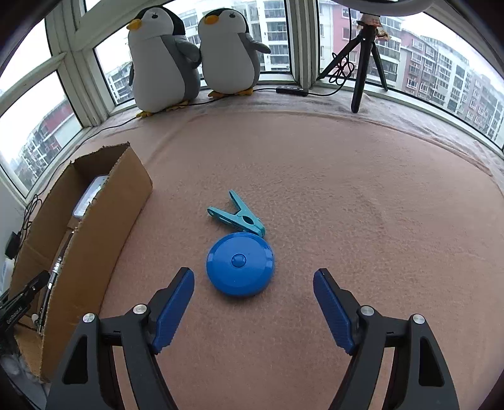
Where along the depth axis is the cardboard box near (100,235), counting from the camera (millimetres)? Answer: 132 mm.
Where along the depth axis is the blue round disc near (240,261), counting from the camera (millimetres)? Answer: 135 mm.
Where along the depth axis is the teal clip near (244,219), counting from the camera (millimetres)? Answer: 161 mm.
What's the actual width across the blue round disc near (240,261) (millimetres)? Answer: 49 mm.
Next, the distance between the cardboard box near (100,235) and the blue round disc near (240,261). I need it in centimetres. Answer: 13 cm.
